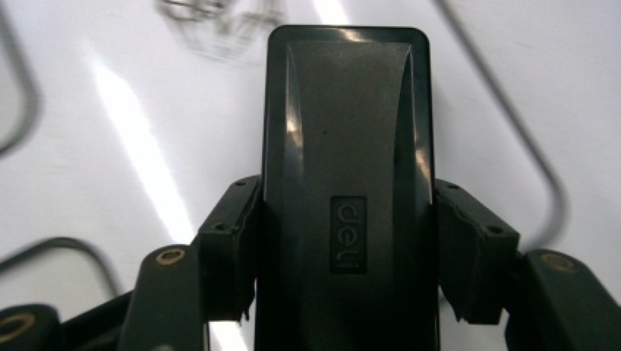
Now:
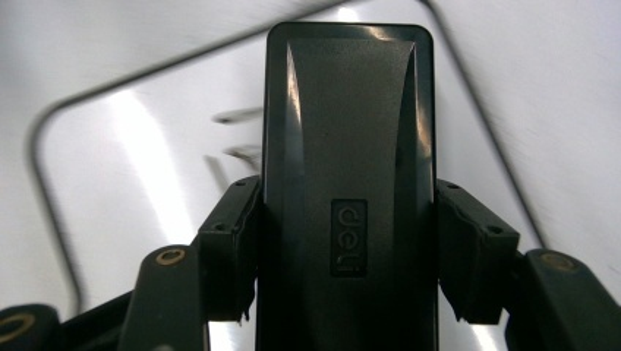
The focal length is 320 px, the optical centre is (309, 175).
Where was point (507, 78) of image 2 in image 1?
out of view
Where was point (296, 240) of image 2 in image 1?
moved
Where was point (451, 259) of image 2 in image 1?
on the gripper
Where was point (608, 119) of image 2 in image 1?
out of view
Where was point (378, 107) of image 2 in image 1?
moved
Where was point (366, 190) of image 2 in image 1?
moved
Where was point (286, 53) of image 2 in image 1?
moved
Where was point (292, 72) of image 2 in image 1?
moved
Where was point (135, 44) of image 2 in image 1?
out of view
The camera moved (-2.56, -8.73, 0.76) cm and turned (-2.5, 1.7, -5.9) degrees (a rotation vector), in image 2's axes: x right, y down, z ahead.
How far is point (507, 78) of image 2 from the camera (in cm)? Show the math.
Same point in image 1: out of view, so can't triangulate
Depth by eye ≈ 12.9 cm
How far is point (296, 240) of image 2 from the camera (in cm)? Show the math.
Same point in image 1: it moved, so can't triangulate
Depth by eye ≈ 7.6 cm
